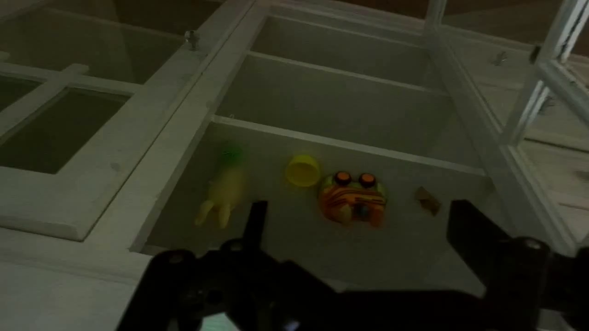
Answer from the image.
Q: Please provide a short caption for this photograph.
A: Toys inside an open white cabinet
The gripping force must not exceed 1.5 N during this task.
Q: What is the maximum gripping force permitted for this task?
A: 1.5 N
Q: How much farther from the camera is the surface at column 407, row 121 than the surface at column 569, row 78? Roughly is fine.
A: Approximately 466 mm
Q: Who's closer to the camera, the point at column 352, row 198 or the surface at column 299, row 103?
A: The point at column 352, row 198
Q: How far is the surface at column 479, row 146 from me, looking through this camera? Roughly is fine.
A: Approximately 583 mm
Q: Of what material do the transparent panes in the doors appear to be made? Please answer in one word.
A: Glass
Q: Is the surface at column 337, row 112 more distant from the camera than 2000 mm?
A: No
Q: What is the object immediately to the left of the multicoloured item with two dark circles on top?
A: A yellow cup-like object
